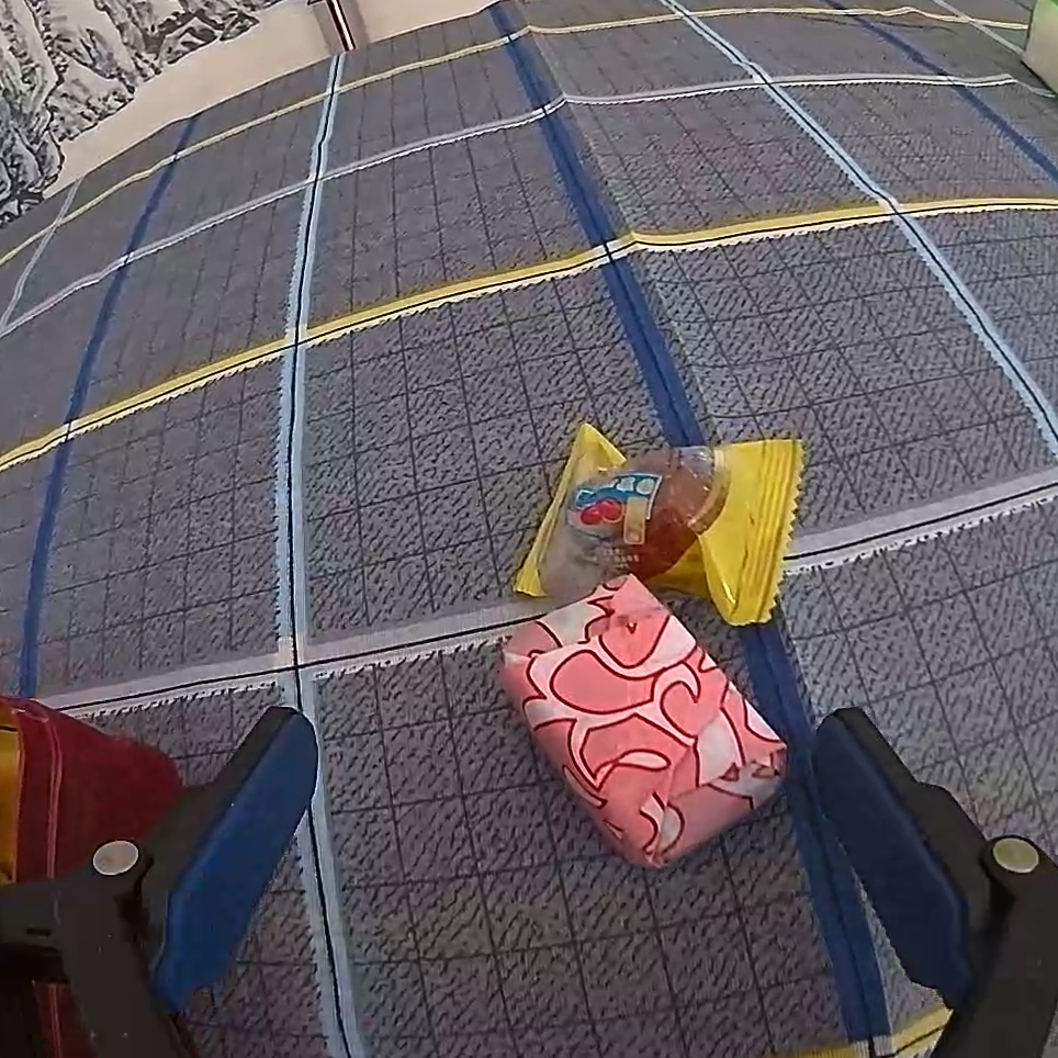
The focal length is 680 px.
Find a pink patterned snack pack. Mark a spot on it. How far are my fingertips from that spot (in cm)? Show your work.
Where the fingertips would meet: at (564, 707), depth ≈ 13.1 cm
Pink patterned snack pack: at (652, 736), depth ≈ 10.8 cm
Forward = object depth - fingertip depth = 10.8 - 13.1 = -2.3 cm
Right of the fingertips ≈ 1.5 cm
Down from the fingertips ≈ -0.1 cm
Distance = √(forward² + right² + down²) = √((-2.3)² + 1.5² + (-0.1)²) = 2.7 cm
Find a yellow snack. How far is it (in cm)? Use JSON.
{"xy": [688, 519], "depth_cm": 12.8}
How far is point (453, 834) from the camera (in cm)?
12.8
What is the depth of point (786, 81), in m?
0.247
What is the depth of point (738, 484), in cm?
13.3
